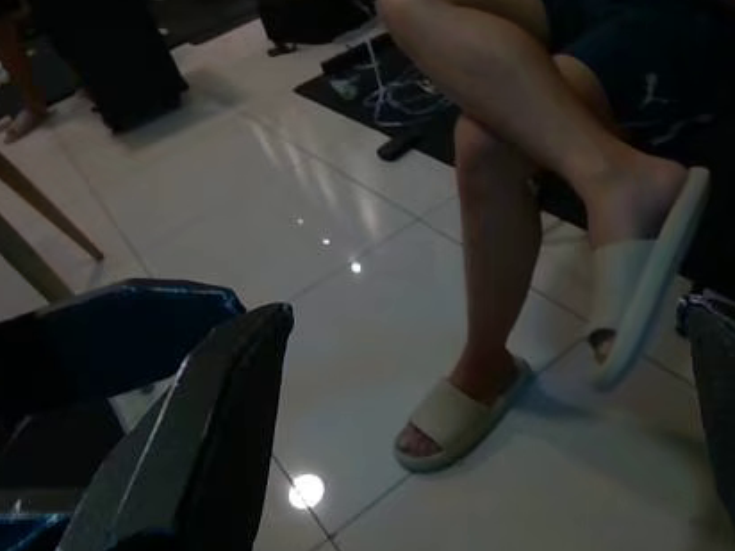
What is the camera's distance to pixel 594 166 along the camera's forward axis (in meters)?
0.73

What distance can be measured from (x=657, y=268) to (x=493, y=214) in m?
0.27

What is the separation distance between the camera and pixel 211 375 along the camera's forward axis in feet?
0.29

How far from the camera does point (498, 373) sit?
44.17 inches

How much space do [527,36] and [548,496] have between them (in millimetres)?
614

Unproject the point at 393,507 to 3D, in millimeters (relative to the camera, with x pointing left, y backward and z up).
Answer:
(-39, -1088, -332)

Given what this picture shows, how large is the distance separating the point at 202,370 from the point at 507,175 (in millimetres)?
819

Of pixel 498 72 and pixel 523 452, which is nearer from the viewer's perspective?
pixel 498 72

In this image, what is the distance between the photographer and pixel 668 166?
721mm

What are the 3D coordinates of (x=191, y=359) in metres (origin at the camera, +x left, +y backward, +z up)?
(0.021, -0.091, -0.010)

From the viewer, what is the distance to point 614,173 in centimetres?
72.2

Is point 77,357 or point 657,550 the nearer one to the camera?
point 77,357

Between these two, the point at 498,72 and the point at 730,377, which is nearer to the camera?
the point at 730,377

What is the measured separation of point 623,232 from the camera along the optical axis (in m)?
0.70

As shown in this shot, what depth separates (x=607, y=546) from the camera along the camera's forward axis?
927 mm

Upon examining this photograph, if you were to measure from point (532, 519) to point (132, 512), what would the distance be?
100.2cm

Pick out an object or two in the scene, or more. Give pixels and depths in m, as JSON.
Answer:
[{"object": "seated person", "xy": [577, 68], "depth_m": 0.857}]

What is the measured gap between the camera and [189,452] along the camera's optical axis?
0.253 feet
